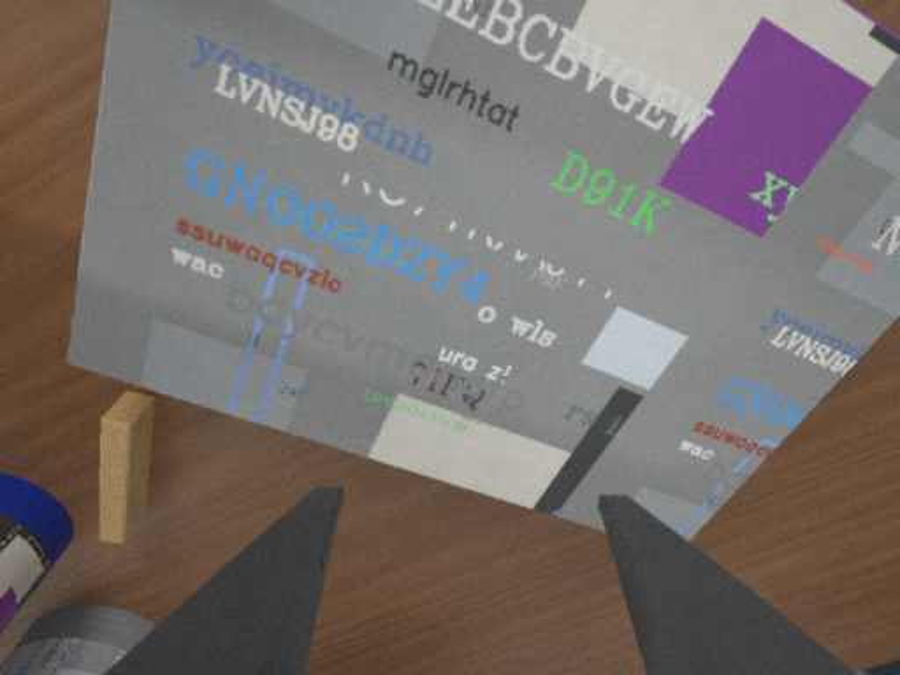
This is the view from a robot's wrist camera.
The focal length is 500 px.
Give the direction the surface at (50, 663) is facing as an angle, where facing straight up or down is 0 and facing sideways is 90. 90 deg
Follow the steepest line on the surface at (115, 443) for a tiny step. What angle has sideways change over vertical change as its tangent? 90 deg
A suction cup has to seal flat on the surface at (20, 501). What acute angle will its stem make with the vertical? 90 deg
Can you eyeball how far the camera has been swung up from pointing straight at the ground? 27 deg
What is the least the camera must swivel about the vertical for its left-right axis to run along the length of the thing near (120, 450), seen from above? 71 deg
